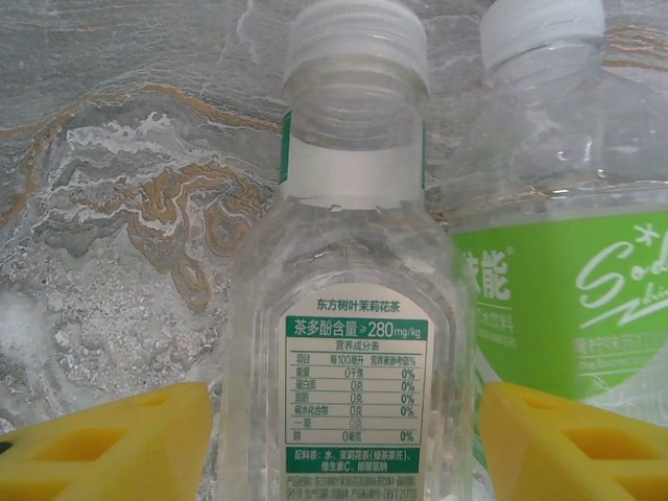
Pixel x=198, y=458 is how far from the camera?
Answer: The camera is 8.7 cm from pixel x=198, y=458.
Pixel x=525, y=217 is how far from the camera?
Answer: The camera is 10.1 cm from pixel x=525, y=217.
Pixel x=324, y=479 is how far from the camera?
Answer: The camera is 8.4 cm from pixel x=324, y=479.
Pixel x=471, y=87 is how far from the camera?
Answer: The camera is 14.8 cm from pixel x=471, y=87.
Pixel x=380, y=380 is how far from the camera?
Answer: The camera is 8.3 cm from pixel x=380, y=380.
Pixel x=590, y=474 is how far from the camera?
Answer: The camera is 5.5 cm from pixel x=590, y=474.
